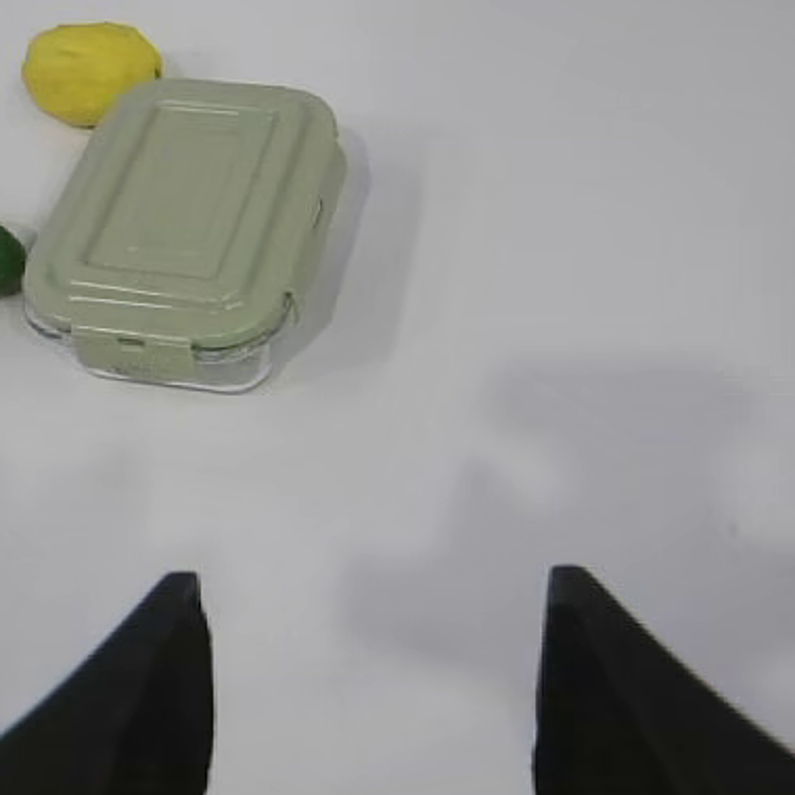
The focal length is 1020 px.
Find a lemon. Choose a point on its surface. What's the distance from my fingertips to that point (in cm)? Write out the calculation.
Where the fingertips would meet: at (367, 639), depth ≈ 12.1 cm
Lemon: at (82, 65), depth ≈ 49.5 cm
Forward = object depth - fingertip depth = 49.5 - 12.1 = 37.4 cm
Right of the fingertips ≈ -14.0 cm
Down from the fingertips ≈ -19.7 cm
Distance = √(forward² + right² + down²) = √(37.4² + (-14.0)² + (-19.7)²) = 44.5 cm
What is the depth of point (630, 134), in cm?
50.5
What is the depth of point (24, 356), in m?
0.443
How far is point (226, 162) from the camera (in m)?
0.423
